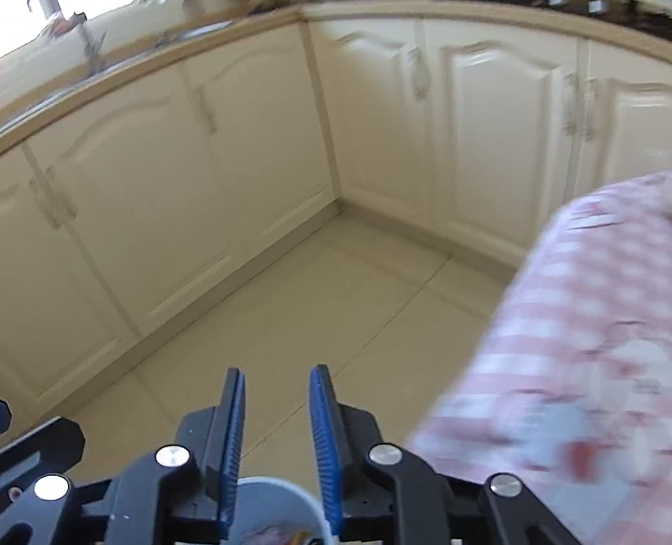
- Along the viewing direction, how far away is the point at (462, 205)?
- about 1.122 m
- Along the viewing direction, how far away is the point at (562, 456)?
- about 0.136 m
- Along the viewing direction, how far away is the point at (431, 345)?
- about 1.043 m
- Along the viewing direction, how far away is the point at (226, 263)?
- about 1.215 m
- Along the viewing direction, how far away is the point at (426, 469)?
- about 0.077 m
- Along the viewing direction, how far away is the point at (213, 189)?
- about 1.070 m
